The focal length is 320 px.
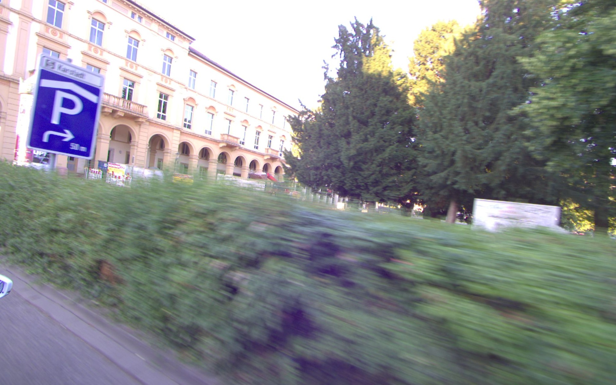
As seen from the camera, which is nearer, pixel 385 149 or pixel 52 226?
pixel 52 226

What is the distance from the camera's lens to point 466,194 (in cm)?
1784

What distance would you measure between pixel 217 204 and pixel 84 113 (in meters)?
5.06

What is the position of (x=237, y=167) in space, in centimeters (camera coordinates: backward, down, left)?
(-5146, -528, 1170)

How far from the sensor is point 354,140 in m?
17.1

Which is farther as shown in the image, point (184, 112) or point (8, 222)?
point (184, 112)

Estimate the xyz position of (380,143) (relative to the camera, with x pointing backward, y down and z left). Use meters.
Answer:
(-18.25, -3.20, -4.07)

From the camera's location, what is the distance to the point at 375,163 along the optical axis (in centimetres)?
1819

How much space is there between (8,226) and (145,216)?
9.98 feet

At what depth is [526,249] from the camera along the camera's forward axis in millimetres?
2185

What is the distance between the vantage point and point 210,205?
255 cm

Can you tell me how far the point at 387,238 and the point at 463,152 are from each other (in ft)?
43.1

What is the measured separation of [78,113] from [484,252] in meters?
6.88

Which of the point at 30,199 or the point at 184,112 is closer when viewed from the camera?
the point at 30,199

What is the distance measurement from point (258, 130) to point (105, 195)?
47.9 metres

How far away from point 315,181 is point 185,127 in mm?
25611

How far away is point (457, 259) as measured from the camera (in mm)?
2224

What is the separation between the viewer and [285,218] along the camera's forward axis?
2360mm

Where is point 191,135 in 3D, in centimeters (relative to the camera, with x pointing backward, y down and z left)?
(-3920, -780, 1463)

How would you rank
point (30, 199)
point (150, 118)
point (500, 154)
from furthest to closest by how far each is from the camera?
1. point (150, 118)
2. point (500, 154)
3. point (30, 199)

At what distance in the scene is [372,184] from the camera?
18689 mm

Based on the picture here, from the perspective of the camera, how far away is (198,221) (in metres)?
2.61

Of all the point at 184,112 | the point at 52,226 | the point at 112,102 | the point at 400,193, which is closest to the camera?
the point at 52,226
